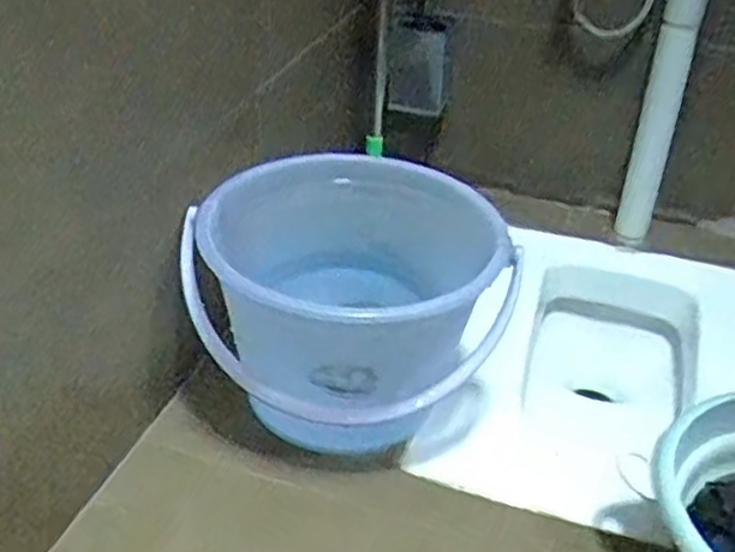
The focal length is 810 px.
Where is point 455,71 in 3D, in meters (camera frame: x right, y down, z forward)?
(0.125, -0.291, 1.152)

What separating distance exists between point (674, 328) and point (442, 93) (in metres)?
0.478

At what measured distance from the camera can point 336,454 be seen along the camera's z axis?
0.846m

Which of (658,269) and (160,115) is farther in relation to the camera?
(658,269)

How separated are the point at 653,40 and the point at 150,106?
0.499 meters

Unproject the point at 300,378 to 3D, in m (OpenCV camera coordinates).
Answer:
(-0.064, 0.099, 0.774)

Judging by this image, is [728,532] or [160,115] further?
[160,115]

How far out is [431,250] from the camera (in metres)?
0.884

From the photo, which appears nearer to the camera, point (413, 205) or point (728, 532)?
point (728, 532)

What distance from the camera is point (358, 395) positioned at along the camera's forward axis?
77.4 cm

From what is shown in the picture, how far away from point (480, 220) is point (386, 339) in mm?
199

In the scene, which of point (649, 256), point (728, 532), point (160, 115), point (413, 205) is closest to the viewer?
point (728, 532)

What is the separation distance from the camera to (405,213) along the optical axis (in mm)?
887

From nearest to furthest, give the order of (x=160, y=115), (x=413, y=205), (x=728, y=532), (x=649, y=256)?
1. (x=728, y=532)
2. (x=160, y=115)
3. (x=413, y=205)
4. (x=649, y=256)

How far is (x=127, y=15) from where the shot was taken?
761 millimetres

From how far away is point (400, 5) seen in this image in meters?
1.057

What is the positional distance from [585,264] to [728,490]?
46.6 centimetres

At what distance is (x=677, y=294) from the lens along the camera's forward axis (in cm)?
114.9

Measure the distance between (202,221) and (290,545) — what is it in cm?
33.0

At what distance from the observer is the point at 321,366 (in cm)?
75.7

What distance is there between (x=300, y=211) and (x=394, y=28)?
34.8cm

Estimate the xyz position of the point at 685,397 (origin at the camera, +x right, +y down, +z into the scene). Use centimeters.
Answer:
(48.0, 18.4, 122.9)

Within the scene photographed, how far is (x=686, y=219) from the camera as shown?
3.942 ft
